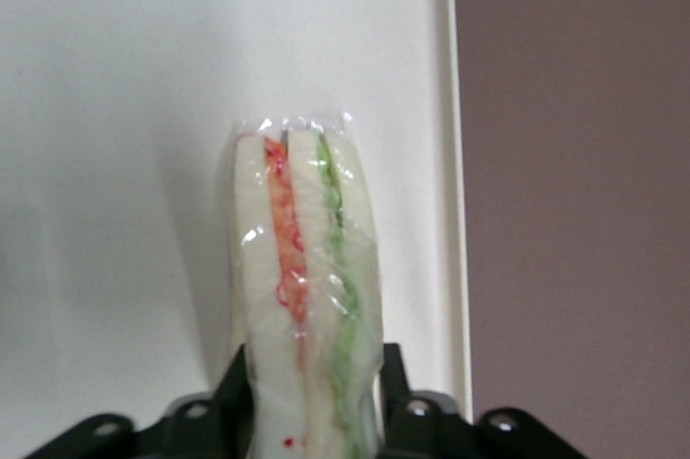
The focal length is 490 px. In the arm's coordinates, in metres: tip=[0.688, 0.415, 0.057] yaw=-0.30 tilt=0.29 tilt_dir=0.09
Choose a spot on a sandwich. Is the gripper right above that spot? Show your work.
Sandwich: pixel (305, 306)
Going straight down, the gripper lands at: (323, 364)
Gap right in the picture ≈ -0.007 m
Gap up in the picture ≈ 0.023 m
Picture right, in the arm's axes = (cos(yaw), sin(yaw)) = (cos(-0.30), sin(-0.30)) = (0.955, -0.296)
Picture up, in the arm's axes = (-sin(yaw), cos(yaw)) = (0.296, 0.955)
Move = gap right · picture right + gap up · picture up = -0.007 · (0.955, -0.296) + 0.023 · (0.296, 0.955) = (0.000, 0.024) m
Target = tip + move = (0.688, 0.415) + (0.000, 0.024) = (0.688, 0.439) m
Distance to move = √(0.000² + 0.024²) = 0.024 m
Lined up (within 0.02 m)? 0.024 ≥ 0.02, so no
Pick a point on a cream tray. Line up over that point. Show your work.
Cream tray: pixel (98, 85)
Going straight down, the gripper lands at: (323, 364)
Gap right in the picture ≈ -0.077 m
Gap up in the picture ≈ 0.099 m
Picture right, in the arm's axes = (cos(yaw), sin(yaw)) = (cos(-0.30), sin(-0.30)) = (0.955, -0.296)
Picture up, in the arm's axes = (-sin(yaw), cos(yaw)) = (0.296, 0.955)
Move = gap right · picture right + gap up · picture up = -0.077 · (0.955, -0.296) + 0.099 · (0.296, 0.955) = (-0.044, 0.117) m
Target = tip + move = (0.688, 0.415) + (-0.044, 0.117) = (0.644, 0.532) m
Distance to move = √((-0.044)² + 0.117²) = 0.125 m
Lined up to begin with (within 0.02 m)? 0.125 ≥ 0.02, so no
